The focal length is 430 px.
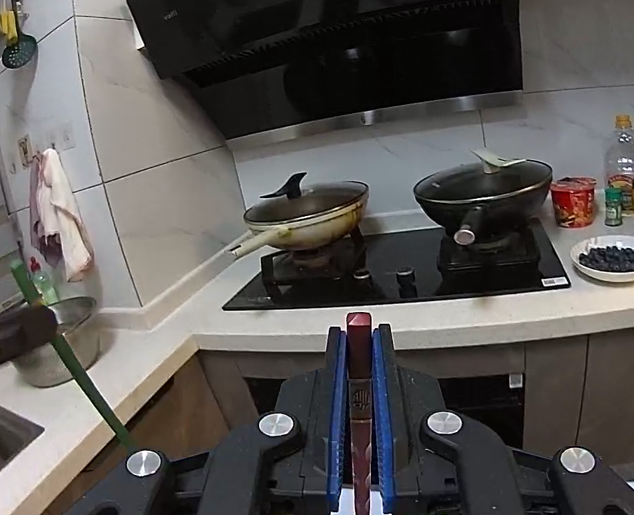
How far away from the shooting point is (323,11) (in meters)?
0.795

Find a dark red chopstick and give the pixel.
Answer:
[358, 392]

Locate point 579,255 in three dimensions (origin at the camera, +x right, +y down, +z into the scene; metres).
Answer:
(0.524, 0.002, 0.746)

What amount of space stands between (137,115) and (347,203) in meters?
0.567

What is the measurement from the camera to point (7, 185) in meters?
1.002

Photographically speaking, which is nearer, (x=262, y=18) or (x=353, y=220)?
(x=262, y=18)

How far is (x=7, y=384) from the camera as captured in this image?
799 mm

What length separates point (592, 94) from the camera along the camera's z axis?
948 millimetres

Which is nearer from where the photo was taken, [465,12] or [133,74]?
[465,12]

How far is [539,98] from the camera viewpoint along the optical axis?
3.310 feet

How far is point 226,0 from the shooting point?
2.683 feet

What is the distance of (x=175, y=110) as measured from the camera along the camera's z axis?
109.7 centimetres

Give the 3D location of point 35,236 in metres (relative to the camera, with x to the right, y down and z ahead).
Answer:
(-0.712, -0.042, 0.908)

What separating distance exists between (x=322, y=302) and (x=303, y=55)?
0.619 metres

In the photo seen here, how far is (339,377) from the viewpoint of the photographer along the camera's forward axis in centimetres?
9.8

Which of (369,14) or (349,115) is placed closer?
(369,14)

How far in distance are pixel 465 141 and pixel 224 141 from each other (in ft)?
2.445

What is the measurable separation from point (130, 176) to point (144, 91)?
234mm
